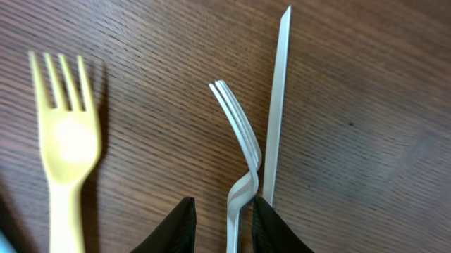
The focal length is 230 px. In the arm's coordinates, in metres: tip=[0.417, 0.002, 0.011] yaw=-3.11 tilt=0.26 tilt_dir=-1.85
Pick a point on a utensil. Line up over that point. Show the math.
Utensil: at (276, 105)
Spot straight below the gripper: (220, 183)
Error right in the picture ≈ 0.026 m
Error up in the picture ≈ 0.040 m
Picture right, in the arm's axes = (cos(yaw), sin(yaw)) = (cos(-3.11), sin(-3.11)) = (-1.000, -0.032)
Picture up, in the arm's axes = (-sin(yaw), cos(yaw)) = (0.032, -1.000)
Move = error right * picture right + error up * picture up = 0.026 * (-1.000, -0.032) + 0.040 * (0.032, -1.000) = (-0.025, -0.041) m
New position = tip + move = (0.417, 0.002) + (-0.025, -0.041) = (0.392, -0.039) m
Distance to move = sqrt((-0.025)^2 + (-0.041)^2) = 0.048 m
Lined up to begin with (within 0.02 m)? 0.048 >= 0.02, so no
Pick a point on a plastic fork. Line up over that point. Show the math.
Plastic fork: at (69, 126)
Spot straight below the gripper: (220, 183)
Error right in the picture ≈ -0.067 m
Error up in the picture ≈ 0.031 m
Picture right, in the arm's axes = (cos(yaw), sin(yaw)) = (cos(-3.11), sin(-3.11)) = (-1.000, -0.032)
Picture up, in the arm's axes = (-sin(yaw), cos(yaw)) = (0.032, -1.000)
Move = error right * picture right + error up * picture up = -0.067 * (-1.000, -0.032) + 0.031 * (0.032, -1.000) = (0.068, -0.029) m
New position = tip + move = (0.417, 0.002) + (0.068, -0.029) = (0.485, -0.027) m
Distance to move = sqrt(0.068^2 + (-0.029)^2) = 0.074 m
Lined up to begin with (within 0.02 m)? 0.074 >= 0.02, so no
